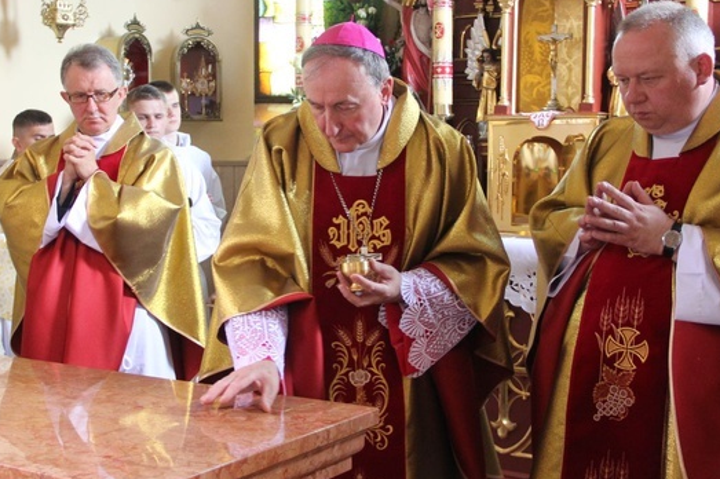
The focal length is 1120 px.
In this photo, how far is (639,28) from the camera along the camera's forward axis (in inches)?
116

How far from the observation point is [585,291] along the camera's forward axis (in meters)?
3.13

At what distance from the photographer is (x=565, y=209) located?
3278 mm

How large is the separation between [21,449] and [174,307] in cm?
229

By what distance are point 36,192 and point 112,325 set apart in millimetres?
610

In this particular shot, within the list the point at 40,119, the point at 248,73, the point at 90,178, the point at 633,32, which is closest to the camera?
the point at 633,32

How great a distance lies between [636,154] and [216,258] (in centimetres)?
120

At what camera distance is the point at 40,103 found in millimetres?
7722

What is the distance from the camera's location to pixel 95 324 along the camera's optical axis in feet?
13.6

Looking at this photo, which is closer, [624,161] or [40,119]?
[624,161]

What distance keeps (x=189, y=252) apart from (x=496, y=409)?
1526mm

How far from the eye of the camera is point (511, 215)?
707 cm

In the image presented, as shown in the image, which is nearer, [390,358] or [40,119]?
[390,358]

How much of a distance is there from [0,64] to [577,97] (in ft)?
12.4

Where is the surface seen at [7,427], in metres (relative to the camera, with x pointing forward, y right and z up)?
(2.10, -0.67, -0.36)

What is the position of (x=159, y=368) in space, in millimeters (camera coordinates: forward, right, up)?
(4247, -764, -490)

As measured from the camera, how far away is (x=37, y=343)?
13.9 ft

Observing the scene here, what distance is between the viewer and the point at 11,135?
744 cm

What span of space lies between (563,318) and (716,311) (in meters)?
0.45

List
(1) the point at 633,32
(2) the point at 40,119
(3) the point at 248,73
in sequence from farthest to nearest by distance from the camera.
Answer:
(3) the point at 248,73
(2) the point at 40,119
(1) the point at 633,32

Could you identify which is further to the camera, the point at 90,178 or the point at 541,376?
the point at 90,178

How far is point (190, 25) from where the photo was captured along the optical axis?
29.2 feet

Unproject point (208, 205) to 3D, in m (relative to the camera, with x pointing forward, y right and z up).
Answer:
(6.00, -0.81, 0.18)
